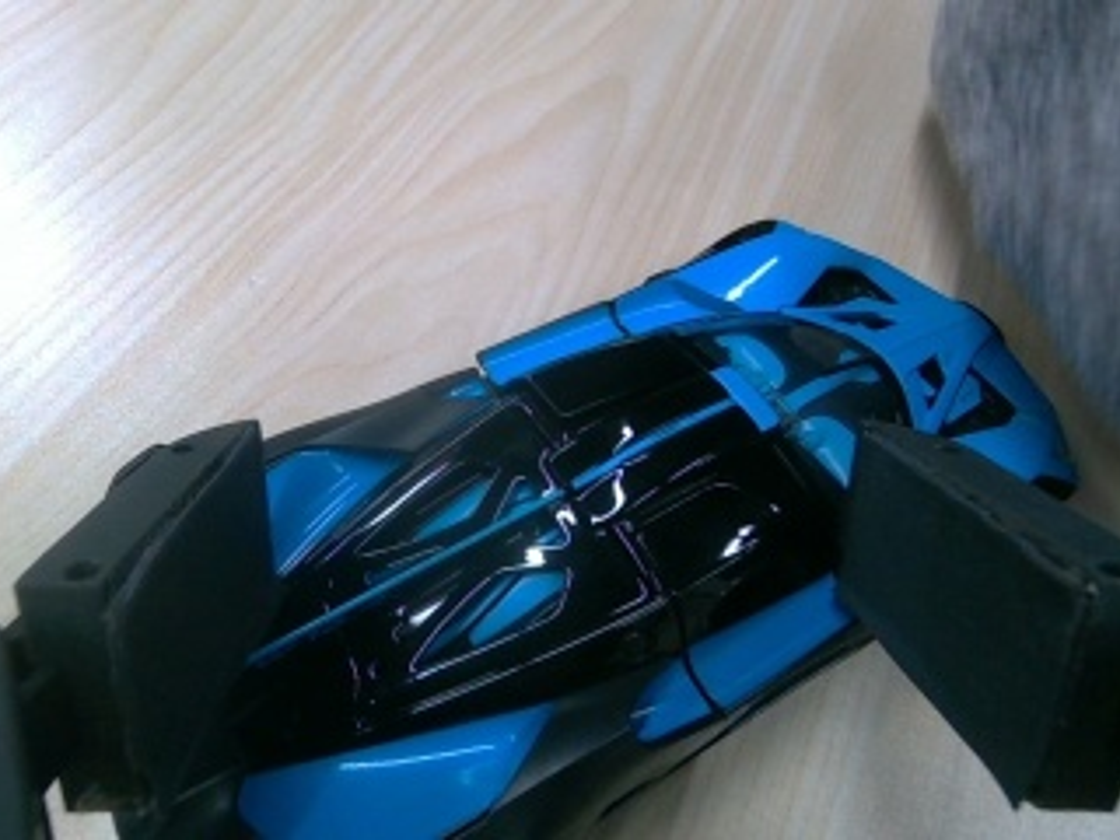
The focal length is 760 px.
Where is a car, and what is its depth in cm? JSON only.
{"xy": [558, 519], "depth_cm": 9.7}
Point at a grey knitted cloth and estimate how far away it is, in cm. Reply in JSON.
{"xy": [1079, 82], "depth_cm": 13.0}
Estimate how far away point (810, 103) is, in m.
0.199
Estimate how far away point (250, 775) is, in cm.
7.7
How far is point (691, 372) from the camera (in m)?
0.111
